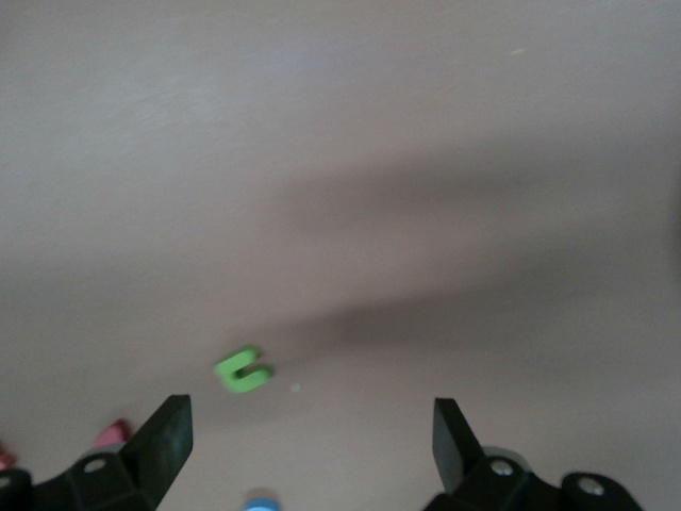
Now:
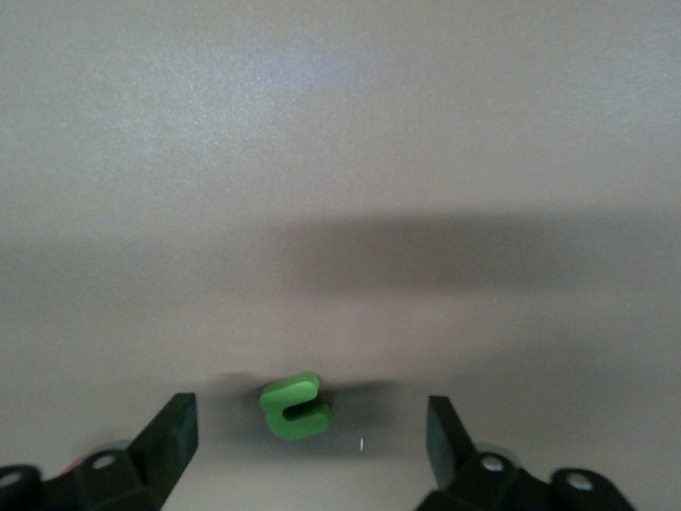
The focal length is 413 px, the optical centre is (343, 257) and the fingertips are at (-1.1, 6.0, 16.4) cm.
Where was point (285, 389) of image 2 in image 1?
[234, 357]
